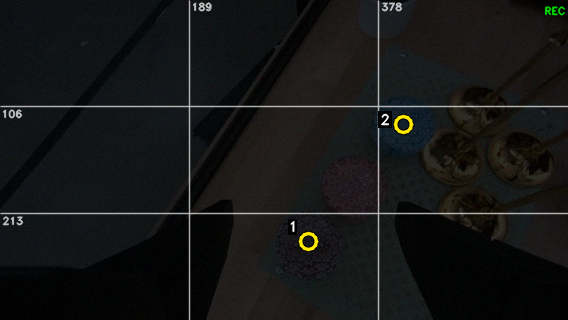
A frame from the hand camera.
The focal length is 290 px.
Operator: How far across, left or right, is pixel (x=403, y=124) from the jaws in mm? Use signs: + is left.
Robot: -110
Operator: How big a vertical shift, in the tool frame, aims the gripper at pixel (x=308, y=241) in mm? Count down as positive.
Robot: 104
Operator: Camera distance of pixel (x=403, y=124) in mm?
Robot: 296
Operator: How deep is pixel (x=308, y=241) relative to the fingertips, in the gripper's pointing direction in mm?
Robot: 128
